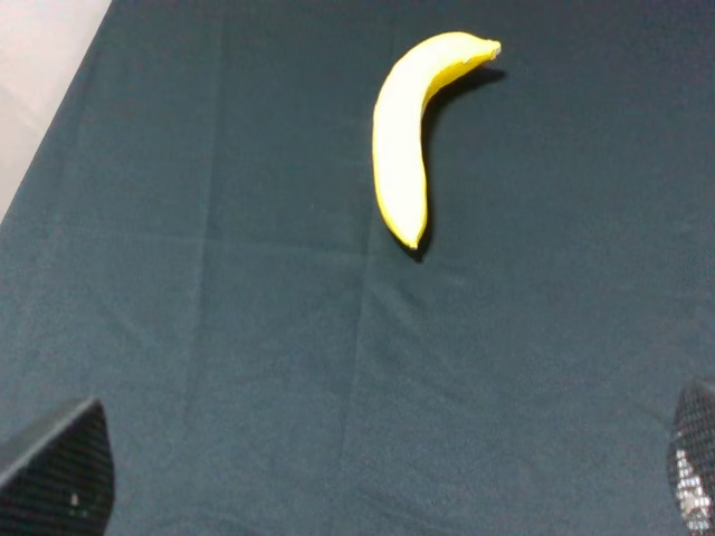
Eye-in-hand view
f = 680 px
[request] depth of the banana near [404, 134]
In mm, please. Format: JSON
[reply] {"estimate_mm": 438}
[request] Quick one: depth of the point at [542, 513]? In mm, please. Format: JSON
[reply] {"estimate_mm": 345}
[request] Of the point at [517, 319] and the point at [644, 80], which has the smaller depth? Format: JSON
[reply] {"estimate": "point at [517, 319]"}
